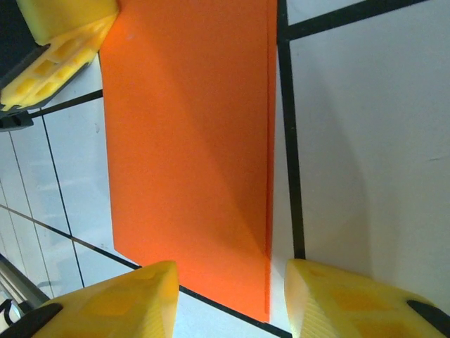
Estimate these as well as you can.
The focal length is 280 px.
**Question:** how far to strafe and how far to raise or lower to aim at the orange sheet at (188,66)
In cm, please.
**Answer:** Left 2 cm / up 6 cm

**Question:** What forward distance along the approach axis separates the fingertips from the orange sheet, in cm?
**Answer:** Around 4 cm

